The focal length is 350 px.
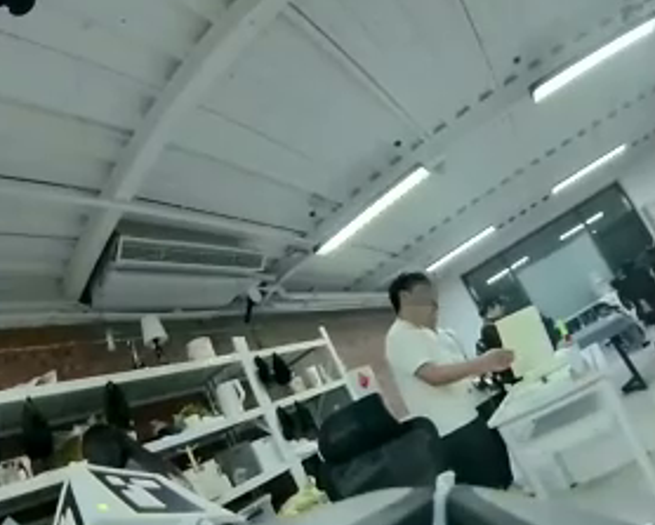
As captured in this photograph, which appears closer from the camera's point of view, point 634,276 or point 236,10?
point 236,10

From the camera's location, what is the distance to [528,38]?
2.194 meters

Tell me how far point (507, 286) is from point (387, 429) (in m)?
3.937

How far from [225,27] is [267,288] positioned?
8.169 feet

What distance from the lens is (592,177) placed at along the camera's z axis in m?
3.941

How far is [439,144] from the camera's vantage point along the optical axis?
2.941 m

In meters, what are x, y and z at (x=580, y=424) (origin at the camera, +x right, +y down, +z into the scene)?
(1.110, 0.734, 1.210)

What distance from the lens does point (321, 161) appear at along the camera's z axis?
2850 millimetres

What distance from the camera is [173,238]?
2850 mm

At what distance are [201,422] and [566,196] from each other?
4887mm

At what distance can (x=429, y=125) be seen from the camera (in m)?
2.857

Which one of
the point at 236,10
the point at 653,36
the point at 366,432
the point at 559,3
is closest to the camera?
the point at 366,432

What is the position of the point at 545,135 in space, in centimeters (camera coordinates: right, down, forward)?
(239.8, -156.5, 350.0)

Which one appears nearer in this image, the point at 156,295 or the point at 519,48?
the point at 519,48

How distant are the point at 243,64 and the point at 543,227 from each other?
4.080 metres

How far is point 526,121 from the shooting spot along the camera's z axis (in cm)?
314.1

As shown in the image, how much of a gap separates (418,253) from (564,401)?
147.44 inches

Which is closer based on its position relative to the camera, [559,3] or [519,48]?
[559,3]

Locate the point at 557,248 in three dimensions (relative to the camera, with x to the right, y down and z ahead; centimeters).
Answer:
(298.6, -26.3, 403.5)

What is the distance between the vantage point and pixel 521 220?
4.490 m

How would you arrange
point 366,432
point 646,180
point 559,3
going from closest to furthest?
point 366,432
point 559,3
point 646,180

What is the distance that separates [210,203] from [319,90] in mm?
1166

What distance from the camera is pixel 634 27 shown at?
1702mm
